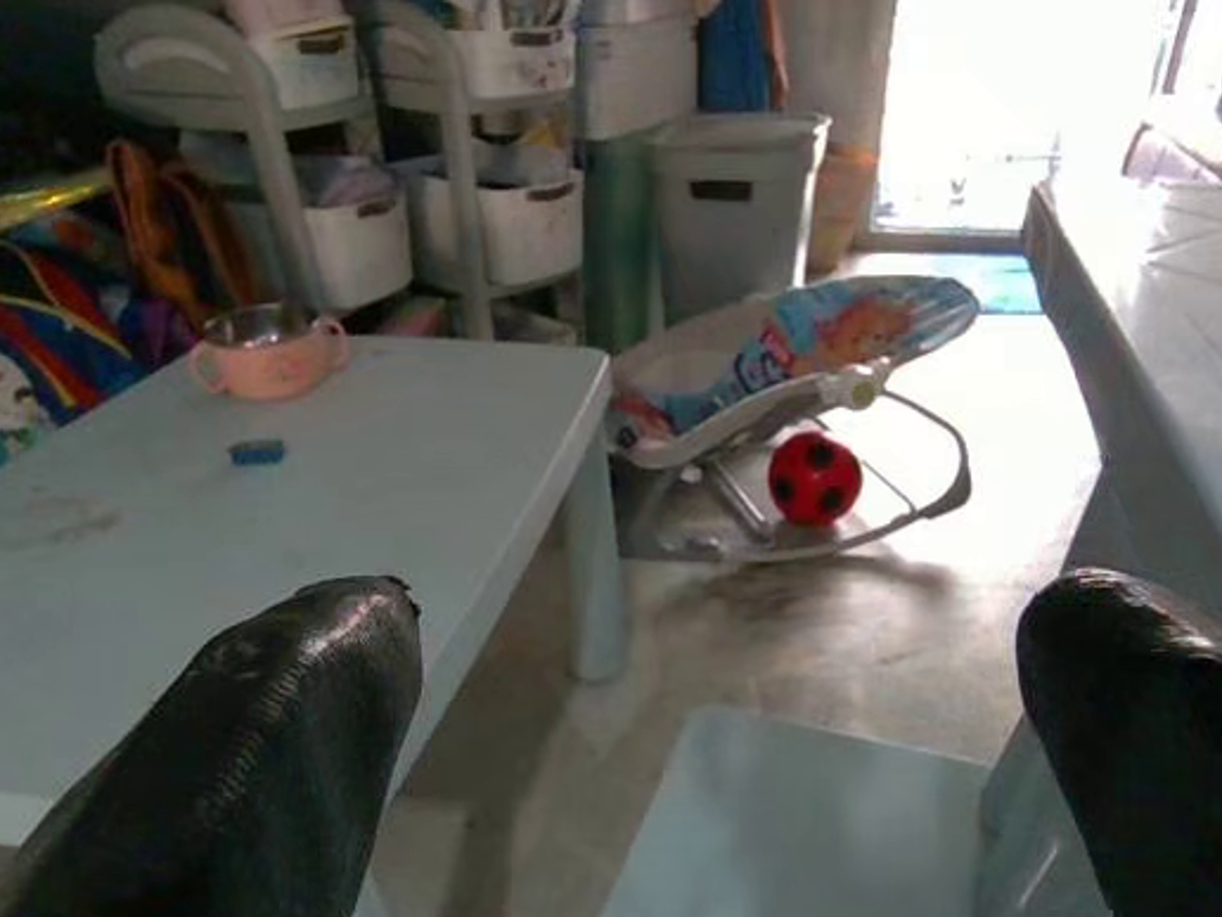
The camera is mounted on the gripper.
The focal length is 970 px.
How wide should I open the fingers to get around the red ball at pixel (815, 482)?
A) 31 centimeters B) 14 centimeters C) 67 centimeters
B)
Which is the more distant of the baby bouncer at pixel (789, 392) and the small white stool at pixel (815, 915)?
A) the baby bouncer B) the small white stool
A)
